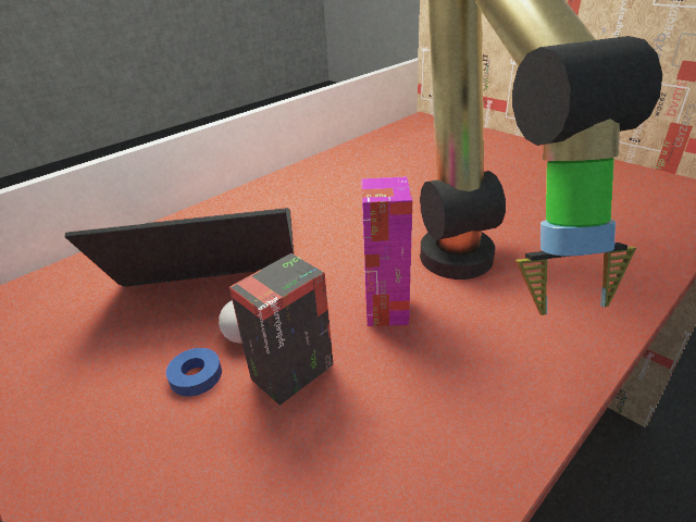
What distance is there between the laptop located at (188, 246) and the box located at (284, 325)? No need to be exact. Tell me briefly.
Looks like 270 millimetres.

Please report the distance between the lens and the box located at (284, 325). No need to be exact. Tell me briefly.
Around 578 millimetres.

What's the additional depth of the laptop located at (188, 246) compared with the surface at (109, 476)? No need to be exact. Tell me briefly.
Roughly 198 millimetres.

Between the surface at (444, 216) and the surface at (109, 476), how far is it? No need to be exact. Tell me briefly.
Roughly 569 millimetres in a straight line.

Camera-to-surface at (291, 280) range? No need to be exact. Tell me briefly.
583 millimetres or so.

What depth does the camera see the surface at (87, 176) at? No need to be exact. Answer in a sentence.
Its depth is about 930 millimetres.

